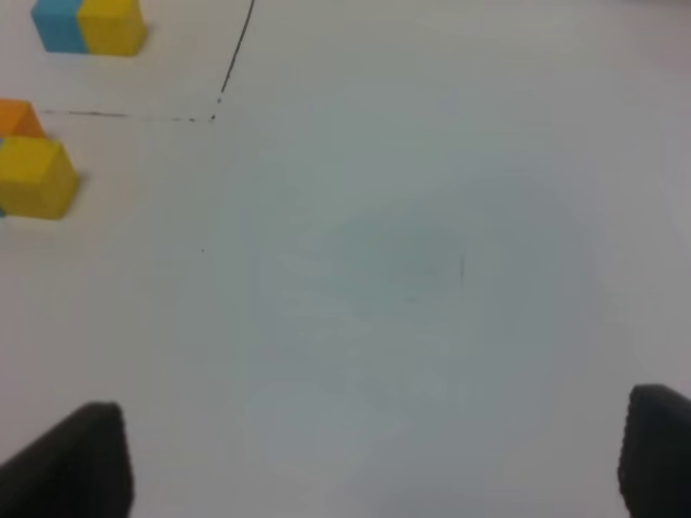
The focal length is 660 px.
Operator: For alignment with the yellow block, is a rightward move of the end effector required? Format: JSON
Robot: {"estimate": false}
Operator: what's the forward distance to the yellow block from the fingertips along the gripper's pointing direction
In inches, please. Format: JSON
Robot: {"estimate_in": 13.7}
